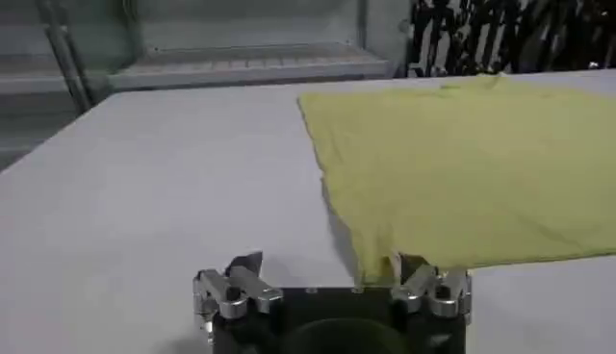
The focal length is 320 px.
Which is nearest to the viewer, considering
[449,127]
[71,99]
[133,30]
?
[449,127]

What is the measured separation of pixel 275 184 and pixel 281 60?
0.931m

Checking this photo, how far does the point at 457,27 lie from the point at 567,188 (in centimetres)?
99.6

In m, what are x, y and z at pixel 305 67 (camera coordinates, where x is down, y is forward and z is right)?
(-0.372, 1.044, -0.011)

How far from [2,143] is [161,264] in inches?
59.51

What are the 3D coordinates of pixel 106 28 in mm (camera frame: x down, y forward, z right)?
(-500, 1032, -664)

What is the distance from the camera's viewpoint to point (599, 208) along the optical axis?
0.278 meters

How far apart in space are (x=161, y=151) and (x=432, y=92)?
45.7cm

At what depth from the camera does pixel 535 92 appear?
57.0 centimetres

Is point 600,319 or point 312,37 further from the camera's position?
point 312,37

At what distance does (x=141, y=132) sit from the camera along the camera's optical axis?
1.459 ft

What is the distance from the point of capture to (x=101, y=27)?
0.994 m

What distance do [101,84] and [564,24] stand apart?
168.9 centimetres

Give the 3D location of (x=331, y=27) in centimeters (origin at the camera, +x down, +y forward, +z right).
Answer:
(-65.0, 134.0, 9.5)

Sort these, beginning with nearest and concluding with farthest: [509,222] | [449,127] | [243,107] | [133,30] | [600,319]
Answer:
[600,319], [509,222], [449,127], [243,107], [133,30]

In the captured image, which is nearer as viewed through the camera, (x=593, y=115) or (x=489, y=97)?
(x=593, y=115)

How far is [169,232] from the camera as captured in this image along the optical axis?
0.261 m

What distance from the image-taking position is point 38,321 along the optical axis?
7.53 inches

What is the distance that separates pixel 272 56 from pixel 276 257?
1089 millimetres

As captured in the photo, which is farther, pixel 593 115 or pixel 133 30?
pixel 133 30

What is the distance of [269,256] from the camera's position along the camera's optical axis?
23.5cm

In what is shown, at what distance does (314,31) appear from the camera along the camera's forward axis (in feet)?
4.391

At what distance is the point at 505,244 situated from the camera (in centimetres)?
24.0
